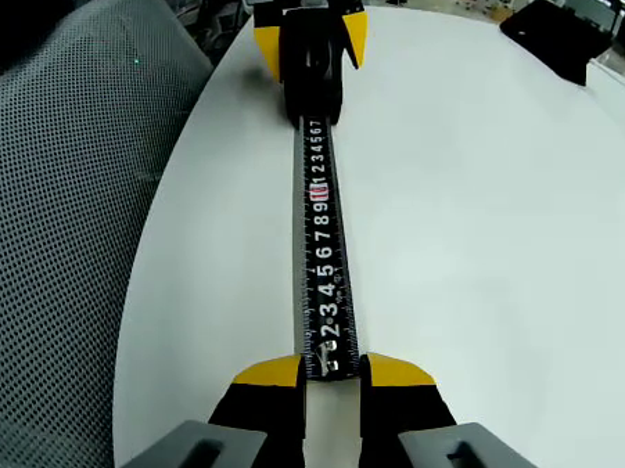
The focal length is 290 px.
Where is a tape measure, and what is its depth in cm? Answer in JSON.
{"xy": [326, 295], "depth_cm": 13.1}
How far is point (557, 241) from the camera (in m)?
0.165
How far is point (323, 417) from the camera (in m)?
0.107
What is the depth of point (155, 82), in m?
0.229
